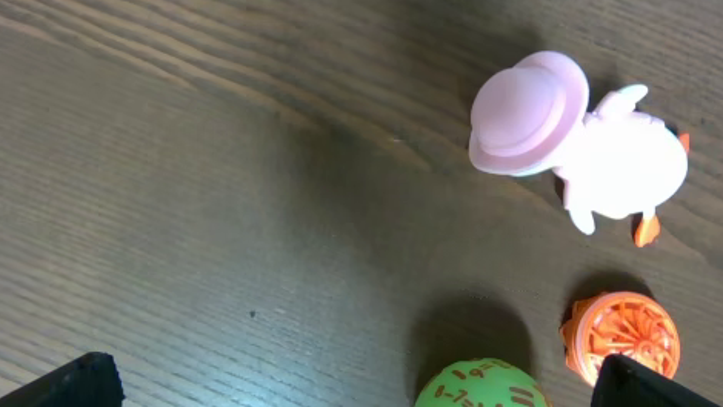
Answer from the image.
Pixel (x=560, y=8) is at a depth of 11.6 inches.
The scene depth at pixel (x=8, y=134) is 10.5 inches.
The photo places pixel (x=51, y=287) at a depth of 10.1 inches.
Pixel (x=656, y=237) has a depth from the camera of 11.0 inches.
In this image, the depth of pixel (x=540, y=314) is roughly 10.7 inches.
A string stretched from pixel (x=560, y=8) to pixel (x=673, y=315) would measure 7.3 inches.
The camera sees pixel (x=673, y=315) at a depth of 10.8 inches.
